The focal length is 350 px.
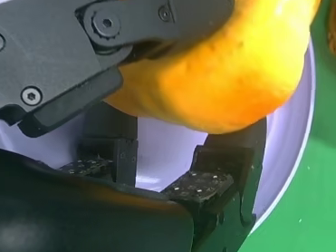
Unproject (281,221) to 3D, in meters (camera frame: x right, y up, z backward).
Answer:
(0.074, -0.062, -0.222)

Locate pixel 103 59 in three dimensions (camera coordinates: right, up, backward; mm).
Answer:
(-19, 20, -107)

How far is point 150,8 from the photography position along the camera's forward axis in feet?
0.380

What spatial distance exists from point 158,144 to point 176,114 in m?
0.065

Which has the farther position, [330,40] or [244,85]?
[330,40]

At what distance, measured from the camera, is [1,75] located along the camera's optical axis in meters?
0.092

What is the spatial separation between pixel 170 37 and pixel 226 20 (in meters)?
0.020

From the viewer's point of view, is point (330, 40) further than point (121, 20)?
Yes

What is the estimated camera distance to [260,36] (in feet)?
0.358

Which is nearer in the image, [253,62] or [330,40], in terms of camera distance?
[253,62]

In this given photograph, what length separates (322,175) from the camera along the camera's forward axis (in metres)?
0.238

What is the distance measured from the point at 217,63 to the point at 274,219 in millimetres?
144

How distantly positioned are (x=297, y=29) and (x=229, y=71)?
0.027 metres

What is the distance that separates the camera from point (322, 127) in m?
0.238

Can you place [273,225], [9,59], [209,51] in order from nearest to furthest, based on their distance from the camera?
[9,59] < [209,51] < [273,225]

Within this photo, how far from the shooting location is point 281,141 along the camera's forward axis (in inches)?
8.07

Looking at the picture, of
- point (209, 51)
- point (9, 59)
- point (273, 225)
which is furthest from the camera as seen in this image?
point (273, 225)

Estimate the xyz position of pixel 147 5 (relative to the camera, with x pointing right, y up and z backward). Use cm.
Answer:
(-0.7, 3.9, -11.5)

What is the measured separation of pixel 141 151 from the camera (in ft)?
0.608

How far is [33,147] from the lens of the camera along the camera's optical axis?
17.1 cm

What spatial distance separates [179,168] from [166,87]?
0.271 ft

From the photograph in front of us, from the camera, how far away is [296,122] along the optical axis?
20.5cm
